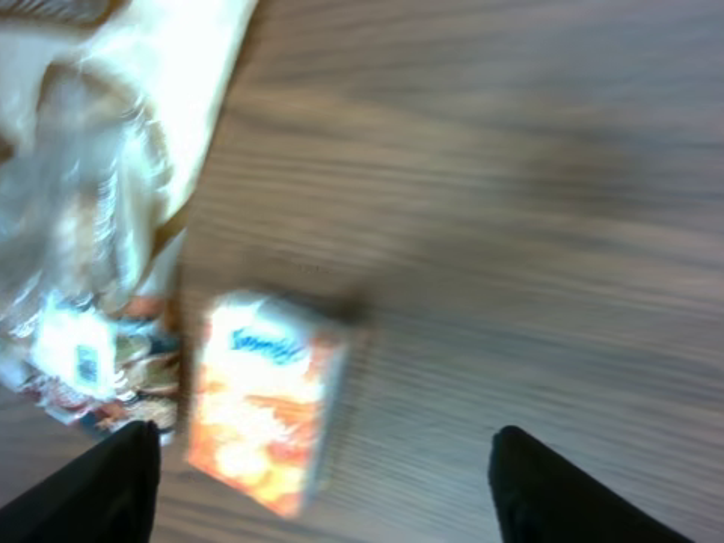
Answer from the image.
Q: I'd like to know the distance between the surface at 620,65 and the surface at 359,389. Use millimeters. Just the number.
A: 134
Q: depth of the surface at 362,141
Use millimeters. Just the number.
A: 168
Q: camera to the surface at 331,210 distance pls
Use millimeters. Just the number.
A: 177
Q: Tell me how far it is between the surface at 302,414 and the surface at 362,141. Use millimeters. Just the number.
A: 97
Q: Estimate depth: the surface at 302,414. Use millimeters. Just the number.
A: 170
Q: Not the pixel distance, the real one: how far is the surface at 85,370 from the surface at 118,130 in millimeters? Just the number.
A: 101
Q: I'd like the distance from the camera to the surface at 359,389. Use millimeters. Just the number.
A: 188
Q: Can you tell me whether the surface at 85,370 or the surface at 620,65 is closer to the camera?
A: surface at 620,65
